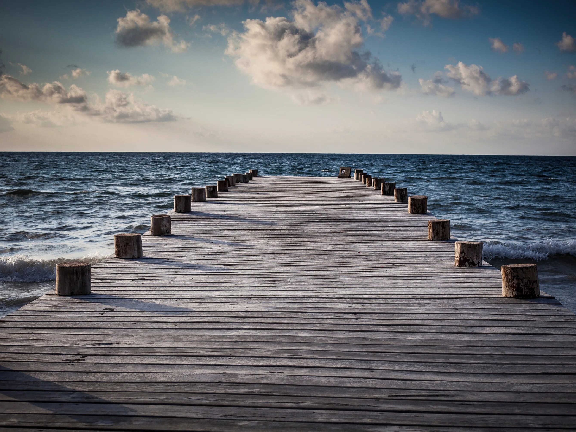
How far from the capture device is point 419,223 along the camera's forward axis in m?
8.78

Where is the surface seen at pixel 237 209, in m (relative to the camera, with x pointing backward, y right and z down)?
(-10.72, -1.23, -0.17)

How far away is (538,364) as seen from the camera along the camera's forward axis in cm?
314

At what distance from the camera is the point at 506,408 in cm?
264

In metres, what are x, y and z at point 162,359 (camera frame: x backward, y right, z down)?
(-3.28, -0.94, 1.08)

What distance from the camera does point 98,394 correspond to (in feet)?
9.34

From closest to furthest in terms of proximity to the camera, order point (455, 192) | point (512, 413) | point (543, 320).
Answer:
point (512, 413) < point (543, 320) < point (455, 192)

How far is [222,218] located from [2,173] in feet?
150

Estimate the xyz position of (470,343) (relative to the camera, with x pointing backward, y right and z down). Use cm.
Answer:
(-348, 147, 104)

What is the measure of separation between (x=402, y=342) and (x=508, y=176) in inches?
1996

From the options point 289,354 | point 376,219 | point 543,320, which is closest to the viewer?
point 289,354

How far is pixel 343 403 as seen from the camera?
2.71 meters

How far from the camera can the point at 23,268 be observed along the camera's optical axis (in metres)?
11.1

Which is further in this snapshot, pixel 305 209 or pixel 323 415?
pixel 305 209

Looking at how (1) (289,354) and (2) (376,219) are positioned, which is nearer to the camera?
(1) (289,354)

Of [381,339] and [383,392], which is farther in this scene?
[381,339]

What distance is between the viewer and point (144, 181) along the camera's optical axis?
37.6 meters

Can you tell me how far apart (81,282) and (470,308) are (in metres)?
4.03

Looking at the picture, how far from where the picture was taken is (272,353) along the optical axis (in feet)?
11.0

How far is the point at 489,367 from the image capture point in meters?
3.11

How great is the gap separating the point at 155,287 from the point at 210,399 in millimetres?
2504

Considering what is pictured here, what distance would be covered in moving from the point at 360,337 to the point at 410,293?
1.33m

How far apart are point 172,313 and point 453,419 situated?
8.77 ft
